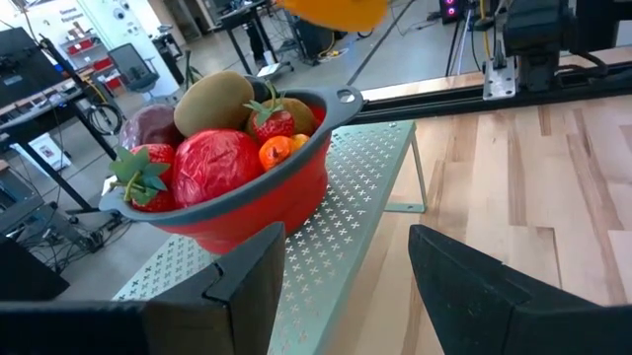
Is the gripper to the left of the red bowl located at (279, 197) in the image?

no

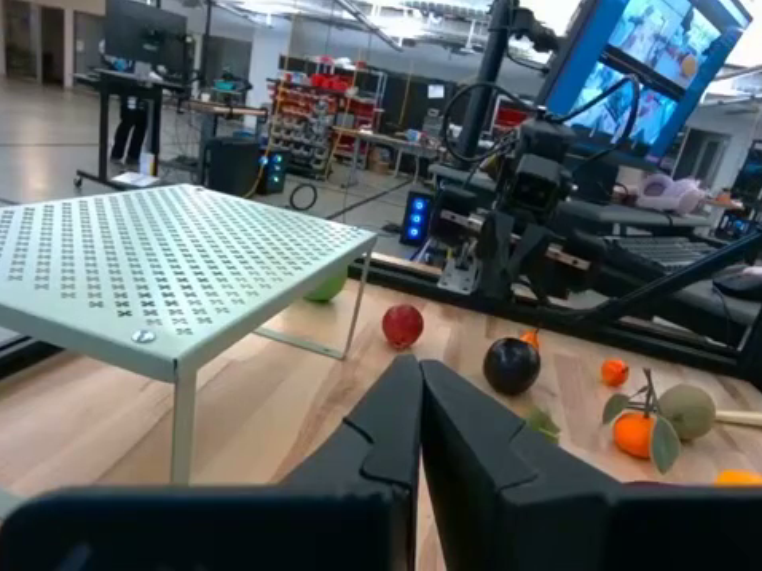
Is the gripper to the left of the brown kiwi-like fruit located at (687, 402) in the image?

yes

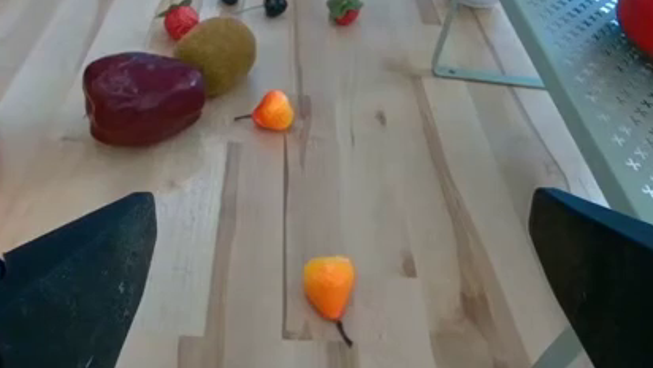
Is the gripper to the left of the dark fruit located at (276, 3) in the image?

no

